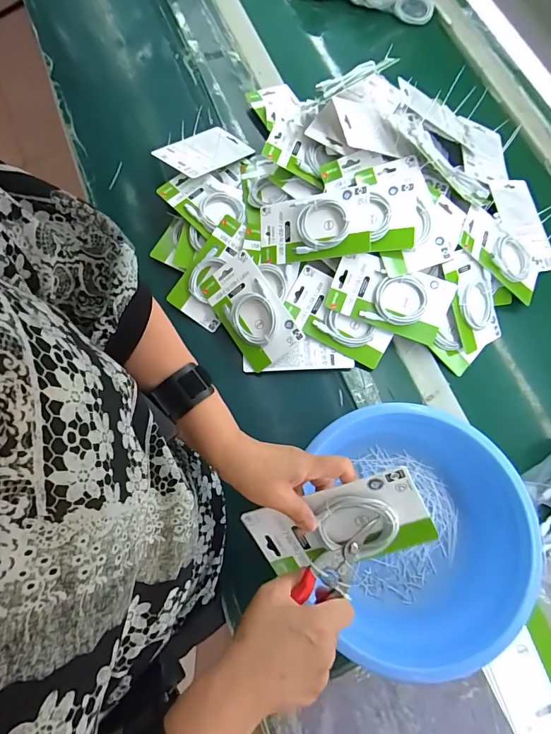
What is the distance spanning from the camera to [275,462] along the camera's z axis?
37.0 centimetres

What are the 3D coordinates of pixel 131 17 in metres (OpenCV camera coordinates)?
(-0.341, -0.829, 0.935)

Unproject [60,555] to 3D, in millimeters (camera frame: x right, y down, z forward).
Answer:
(-99, 87, 182)

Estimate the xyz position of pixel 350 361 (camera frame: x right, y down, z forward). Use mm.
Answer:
(125, -10, 655)

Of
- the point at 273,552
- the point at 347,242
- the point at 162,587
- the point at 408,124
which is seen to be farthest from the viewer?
the point at 408,124

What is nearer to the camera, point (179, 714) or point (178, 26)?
point (179, 714)

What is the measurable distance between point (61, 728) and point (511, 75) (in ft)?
3.94

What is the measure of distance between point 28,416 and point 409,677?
48.5 centimetres

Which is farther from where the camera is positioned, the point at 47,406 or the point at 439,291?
the point at 439,291

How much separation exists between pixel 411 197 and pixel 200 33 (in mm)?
679

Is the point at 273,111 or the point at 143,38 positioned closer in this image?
the point at 273,111

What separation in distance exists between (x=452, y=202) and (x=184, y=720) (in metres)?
0.73

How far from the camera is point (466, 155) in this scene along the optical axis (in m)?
0.75

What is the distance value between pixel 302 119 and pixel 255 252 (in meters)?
0.27

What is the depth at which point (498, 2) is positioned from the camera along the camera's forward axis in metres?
0.33

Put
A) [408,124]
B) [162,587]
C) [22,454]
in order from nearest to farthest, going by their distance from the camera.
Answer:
[22,454] < [162,587] < [408,124]

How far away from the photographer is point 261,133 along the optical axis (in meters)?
0.81

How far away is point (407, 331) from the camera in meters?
0.62

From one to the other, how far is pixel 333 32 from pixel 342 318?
2.842 feet

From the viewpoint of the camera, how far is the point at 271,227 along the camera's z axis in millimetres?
663

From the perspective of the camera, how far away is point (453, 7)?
3.043 feet

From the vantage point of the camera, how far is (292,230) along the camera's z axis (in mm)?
646

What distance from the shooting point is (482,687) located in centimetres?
53.0
